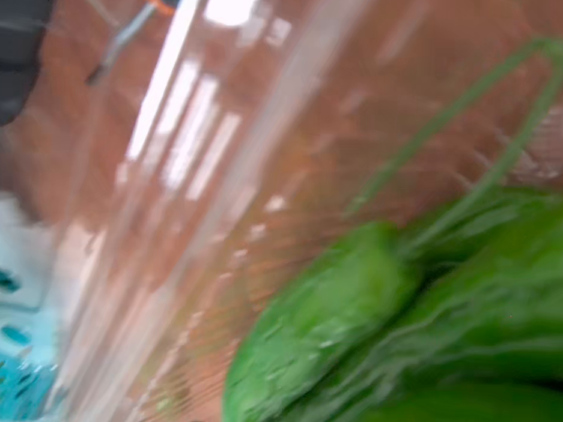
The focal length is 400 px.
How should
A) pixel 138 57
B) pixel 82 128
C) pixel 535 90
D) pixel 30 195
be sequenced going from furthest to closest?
pixel 30 195 → pixel 82 128 → pixel 138 57 → pixel 535 90

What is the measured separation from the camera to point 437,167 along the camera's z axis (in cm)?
8.9

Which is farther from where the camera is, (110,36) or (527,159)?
(110,36)

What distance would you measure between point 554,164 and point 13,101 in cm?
20.5

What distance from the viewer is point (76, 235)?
0.195 m

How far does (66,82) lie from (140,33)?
0.048 metres

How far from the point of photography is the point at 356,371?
8.2cm

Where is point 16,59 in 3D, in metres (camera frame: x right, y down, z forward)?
(-0.096, -0.051, 0.183)

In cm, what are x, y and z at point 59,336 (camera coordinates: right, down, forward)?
(-10.6, 6.0, 22.2)

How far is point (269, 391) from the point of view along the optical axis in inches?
3.67

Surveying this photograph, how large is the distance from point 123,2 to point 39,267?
12.7cm

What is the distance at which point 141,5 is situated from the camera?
0.467ft

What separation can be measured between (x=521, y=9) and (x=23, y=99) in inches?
7.61

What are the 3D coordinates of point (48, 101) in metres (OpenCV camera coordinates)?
(-0.088, -0.038, 0.188)

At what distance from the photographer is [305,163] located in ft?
0.368

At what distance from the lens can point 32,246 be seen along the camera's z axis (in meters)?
0.215

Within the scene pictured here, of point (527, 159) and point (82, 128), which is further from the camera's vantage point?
point (82, 128)

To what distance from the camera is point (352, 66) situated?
0.324 ft

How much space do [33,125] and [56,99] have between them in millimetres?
23

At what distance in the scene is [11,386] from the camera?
0.211m

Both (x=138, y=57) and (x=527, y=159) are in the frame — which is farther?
(x=138, y=57)

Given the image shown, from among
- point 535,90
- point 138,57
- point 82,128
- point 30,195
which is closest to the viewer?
point 535,90
